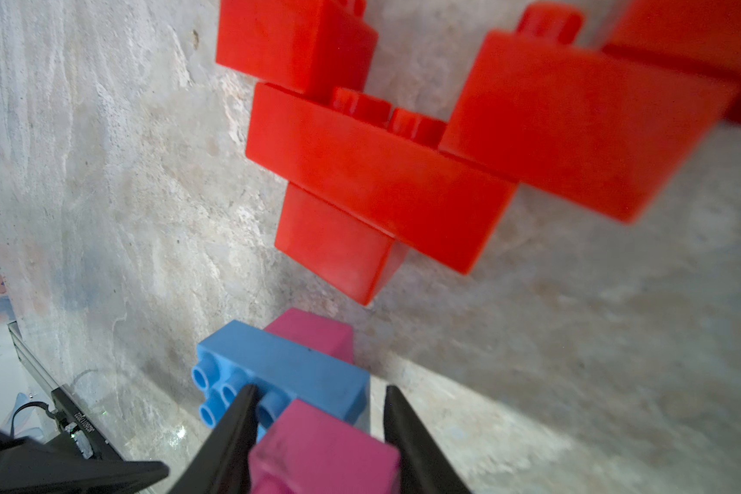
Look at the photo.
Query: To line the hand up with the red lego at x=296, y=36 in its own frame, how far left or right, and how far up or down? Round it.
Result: Left by 1 cm, then up by 10 cm.
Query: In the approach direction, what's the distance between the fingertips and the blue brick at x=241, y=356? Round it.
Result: About 1 cm.
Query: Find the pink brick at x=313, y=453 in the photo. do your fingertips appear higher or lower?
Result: Higher.
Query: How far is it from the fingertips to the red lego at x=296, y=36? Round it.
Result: About 10 cm.
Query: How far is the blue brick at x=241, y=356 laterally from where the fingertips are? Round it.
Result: Left by 3 cm.
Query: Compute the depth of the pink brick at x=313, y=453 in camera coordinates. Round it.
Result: About 7 cm.
